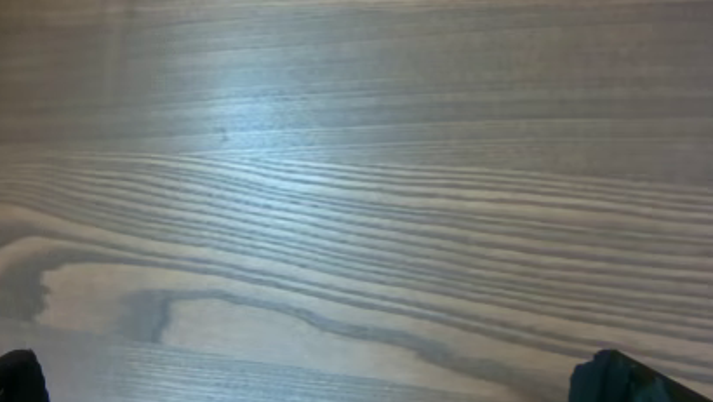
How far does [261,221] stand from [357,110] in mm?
111

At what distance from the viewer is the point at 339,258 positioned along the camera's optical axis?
0.412 m

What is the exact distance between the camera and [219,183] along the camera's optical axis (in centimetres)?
44.3

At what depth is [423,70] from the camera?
41.6 centimetres

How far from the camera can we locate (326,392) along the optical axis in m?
0.403

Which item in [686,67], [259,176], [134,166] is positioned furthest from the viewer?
[134,166]

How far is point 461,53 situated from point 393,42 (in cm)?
5.1

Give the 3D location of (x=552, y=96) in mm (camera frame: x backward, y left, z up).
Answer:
(-392, -133, 72)

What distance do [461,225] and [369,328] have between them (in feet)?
0.316

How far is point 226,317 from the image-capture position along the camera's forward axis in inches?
16.82

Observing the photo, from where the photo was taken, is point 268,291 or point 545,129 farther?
point 268,291

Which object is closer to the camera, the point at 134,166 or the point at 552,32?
the point at 552,32

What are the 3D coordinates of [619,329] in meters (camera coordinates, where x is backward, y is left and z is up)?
(-0.365, -0.164, -0.080)

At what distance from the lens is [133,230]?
456mm

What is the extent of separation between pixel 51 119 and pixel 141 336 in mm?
216

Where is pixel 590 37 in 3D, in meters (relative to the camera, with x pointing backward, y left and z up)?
(-0.391, -0.159, 0.112)

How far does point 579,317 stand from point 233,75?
0.310 meters

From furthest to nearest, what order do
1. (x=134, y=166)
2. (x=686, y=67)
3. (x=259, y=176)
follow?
(x=134, y=166)
(x=259, y=176)
(x=686, y=67)

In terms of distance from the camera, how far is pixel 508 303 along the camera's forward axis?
38.2 cm

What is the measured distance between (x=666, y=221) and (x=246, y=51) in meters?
0.326

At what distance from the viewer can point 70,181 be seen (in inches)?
18.78

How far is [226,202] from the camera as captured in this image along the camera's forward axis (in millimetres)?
439

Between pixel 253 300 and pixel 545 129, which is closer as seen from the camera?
pixel 545 129
